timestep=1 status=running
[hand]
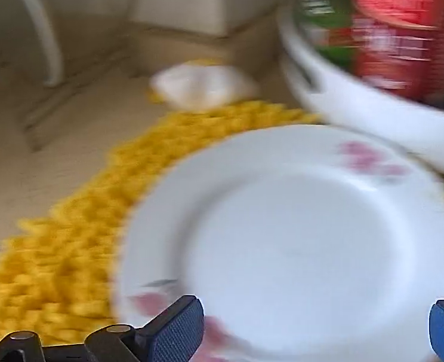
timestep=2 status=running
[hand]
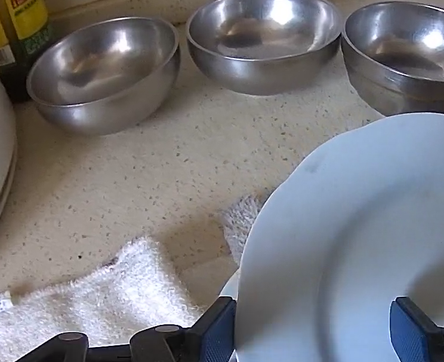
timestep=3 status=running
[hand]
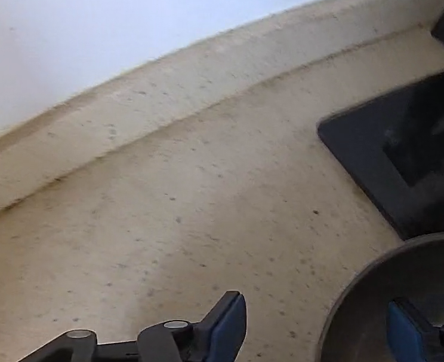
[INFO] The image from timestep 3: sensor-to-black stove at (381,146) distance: 246 millimetres
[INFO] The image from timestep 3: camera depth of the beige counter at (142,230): 245 millimetres
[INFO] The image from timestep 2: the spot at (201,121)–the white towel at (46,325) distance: 175 millimetres
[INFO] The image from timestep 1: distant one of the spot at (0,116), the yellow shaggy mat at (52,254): the spot at (0,116)
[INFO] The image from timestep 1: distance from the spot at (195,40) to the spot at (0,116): 214 millimetres
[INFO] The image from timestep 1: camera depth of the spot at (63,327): 208 millimetres
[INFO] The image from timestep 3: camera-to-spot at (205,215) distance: 244 millimetres
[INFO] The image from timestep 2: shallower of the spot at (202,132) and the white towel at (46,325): the white towel at (46,325)
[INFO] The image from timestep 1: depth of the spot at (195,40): 348 millimetres
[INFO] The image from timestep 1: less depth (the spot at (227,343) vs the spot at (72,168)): the spot at (227,343)
